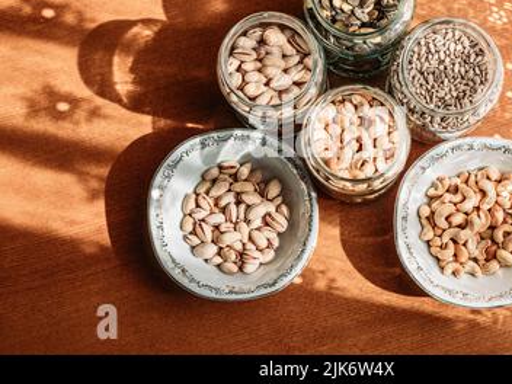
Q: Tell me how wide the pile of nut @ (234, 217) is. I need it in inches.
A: That'd be about 3.7 inches.
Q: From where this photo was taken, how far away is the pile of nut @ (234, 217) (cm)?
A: It's about 92.7 centimeters away.
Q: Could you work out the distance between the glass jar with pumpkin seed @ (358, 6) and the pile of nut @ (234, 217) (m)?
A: The distance is about 0.206 meters.
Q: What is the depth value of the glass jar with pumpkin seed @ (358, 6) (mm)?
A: Around 910 millimeters.
